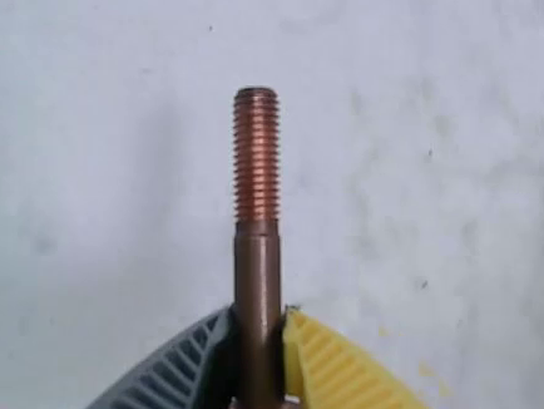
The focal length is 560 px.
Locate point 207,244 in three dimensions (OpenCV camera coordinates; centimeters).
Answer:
(-2.1, 1.3, 18.3)

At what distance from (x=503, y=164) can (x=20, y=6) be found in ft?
0.504

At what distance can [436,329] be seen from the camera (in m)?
0.179

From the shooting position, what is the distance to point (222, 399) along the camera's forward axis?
10.8 centimetres

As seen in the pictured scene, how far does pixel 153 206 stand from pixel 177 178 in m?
0.012

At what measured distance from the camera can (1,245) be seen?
19.3cm

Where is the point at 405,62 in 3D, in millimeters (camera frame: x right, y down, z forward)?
(39, -41, 164)

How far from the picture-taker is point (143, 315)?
0.191 m

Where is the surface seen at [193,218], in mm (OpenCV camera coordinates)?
(-25, 5, 182)

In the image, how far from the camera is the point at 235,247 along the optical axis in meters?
0.120

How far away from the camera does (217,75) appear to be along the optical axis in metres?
0.173

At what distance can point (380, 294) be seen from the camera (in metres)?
0.179

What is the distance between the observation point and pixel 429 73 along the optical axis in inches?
6.45

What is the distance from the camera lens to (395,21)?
0.163 m

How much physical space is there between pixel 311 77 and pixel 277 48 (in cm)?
1.3

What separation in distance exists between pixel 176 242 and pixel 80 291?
1.51 inches

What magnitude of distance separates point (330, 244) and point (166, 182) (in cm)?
5.6
